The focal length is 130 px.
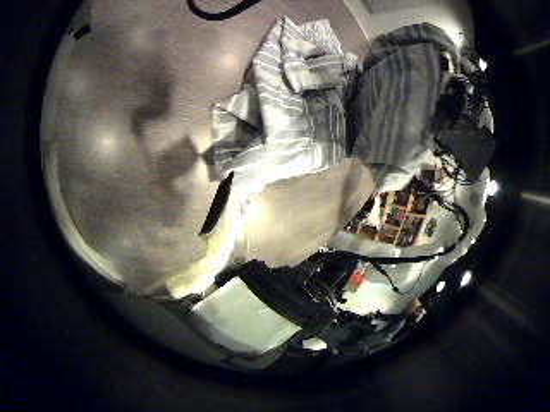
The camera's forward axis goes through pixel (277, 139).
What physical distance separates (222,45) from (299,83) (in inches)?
4.62

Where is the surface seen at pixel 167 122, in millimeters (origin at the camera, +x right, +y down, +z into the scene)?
(-111, -16, 106)

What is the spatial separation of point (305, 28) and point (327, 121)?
20.3cm

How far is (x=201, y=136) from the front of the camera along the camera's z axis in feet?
0.424

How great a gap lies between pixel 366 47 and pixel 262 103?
0.936 meters

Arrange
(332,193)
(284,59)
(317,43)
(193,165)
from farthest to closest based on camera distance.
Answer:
(332,193) > (317,43) > (284,59) > (193,165)

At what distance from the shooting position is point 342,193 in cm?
35.3

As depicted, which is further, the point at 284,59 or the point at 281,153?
the point at 284,59

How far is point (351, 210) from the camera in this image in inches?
16.74

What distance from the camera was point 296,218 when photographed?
0.755 ft

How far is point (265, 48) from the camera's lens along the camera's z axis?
153 millimetres

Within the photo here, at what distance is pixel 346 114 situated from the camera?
29.4 centimetres

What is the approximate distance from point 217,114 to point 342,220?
1.641 feet

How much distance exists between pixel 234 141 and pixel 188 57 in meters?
0.114

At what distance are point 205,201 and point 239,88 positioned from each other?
14.3cm

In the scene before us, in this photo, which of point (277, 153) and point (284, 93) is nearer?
point (277, 153)

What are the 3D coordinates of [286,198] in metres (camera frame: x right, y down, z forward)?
(0.016, 0.101, 0.210)

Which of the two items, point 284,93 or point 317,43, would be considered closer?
point 284,93

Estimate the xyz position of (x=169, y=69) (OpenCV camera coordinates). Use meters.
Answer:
(-0.115, -0.074, 0.101)

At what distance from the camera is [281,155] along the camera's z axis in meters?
0.139

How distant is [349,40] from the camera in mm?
401

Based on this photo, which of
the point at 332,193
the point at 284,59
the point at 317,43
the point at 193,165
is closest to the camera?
the point at 193,165

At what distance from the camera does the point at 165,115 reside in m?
0.105
